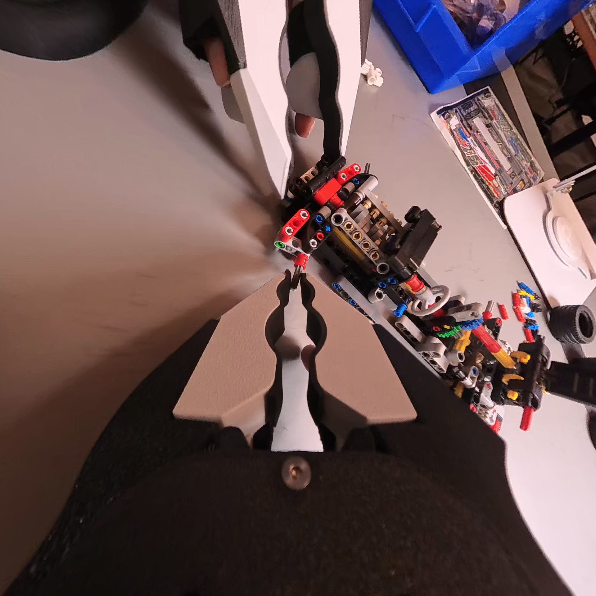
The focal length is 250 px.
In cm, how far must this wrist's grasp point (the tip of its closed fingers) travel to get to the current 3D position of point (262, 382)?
9.0

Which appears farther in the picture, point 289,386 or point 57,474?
point 289,386

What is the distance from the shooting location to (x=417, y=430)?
0.06 metres

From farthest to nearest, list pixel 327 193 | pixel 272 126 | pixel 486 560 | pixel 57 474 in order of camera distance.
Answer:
pixel 327 193 > pixel 272 126 > pixel 57 474 > pixel 486 560

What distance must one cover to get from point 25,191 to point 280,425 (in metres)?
0.17

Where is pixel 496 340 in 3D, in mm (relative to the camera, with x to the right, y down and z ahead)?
(149, 32, 187)

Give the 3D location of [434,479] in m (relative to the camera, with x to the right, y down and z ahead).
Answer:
(0.027, 0.036, 0.049)

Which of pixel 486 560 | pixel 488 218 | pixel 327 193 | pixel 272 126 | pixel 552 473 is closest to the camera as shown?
pixel 486 560

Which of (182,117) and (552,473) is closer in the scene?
(182,117)

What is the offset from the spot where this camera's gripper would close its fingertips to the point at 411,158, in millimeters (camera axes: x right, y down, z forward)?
(116, -128, 102)

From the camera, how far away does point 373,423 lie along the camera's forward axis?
0.06 metres

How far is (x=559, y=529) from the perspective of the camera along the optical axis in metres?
0.21

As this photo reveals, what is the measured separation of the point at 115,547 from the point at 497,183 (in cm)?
43.8

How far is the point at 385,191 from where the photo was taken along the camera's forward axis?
0.740 feet

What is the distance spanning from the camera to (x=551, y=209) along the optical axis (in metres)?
0.35

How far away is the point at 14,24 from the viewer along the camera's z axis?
0.399 ft

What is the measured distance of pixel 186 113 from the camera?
0.16 metres

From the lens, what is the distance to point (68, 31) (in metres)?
0.13

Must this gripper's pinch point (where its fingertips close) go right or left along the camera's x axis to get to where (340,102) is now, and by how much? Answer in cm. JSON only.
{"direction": "right", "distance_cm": 2.5}

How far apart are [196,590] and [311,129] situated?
0.23 meters

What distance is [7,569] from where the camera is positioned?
0.09m

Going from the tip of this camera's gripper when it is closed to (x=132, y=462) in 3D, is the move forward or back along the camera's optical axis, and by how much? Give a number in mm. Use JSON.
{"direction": "back", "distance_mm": 98}

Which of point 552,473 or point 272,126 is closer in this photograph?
point 272,126

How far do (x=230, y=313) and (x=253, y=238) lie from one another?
3.01 inches

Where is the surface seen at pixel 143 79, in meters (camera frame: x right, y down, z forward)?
(-0.097, -0.137, 0.156)

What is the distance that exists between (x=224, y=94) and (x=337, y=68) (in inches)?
2.69

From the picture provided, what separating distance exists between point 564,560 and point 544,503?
0.143ft
